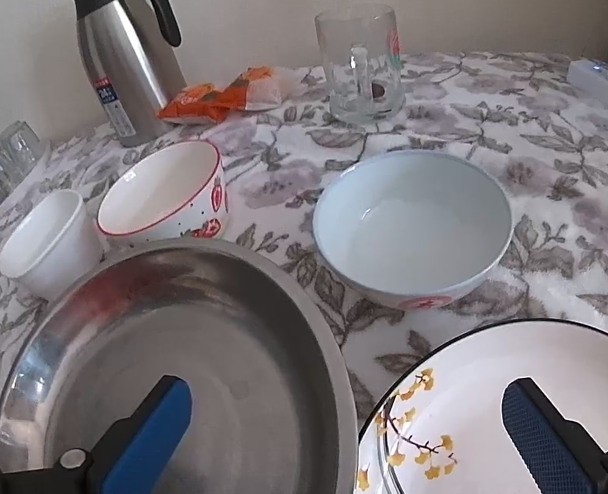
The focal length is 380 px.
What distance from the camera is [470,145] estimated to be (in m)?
0.297

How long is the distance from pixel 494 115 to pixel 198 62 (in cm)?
46.3

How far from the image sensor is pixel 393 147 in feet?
1.062

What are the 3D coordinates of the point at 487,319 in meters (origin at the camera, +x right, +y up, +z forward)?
(0.108, -0.042, 0.200)

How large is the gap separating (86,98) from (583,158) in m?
0.785

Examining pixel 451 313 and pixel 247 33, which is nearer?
pixel 451 313

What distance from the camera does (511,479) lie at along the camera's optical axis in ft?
0.452

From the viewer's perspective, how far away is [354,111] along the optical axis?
1.207ft

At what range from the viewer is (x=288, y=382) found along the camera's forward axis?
17.3 centimetres

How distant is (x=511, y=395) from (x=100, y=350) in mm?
233

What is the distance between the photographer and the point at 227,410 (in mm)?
177

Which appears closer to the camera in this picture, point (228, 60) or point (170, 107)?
point (170, 107)

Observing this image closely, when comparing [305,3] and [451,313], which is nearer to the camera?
[451,313]

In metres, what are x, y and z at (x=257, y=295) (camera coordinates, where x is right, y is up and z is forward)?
(-0.024, -0.024, 0.189)

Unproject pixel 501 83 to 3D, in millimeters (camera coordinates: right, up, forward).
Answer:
(236, 206, 383)

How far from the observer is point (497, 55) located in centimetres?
44.6

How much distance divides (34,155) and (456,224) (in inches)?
29.41

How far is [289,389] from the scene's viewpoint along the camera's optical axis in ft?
0.562

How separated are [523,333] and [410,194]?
4.61 inches

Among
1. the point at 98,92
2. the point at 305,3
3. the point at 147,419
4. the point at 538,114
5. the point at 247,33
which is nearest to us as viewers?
the point at 147,419

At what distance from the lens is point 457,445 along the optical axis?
0.517 feet

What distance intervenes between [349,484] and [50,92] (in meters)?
0.822

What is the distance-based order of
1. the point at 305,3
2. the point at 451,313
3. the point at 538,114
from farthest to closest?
1. the point at 305,3
2. the point at 538,114
3. the point at 451,313
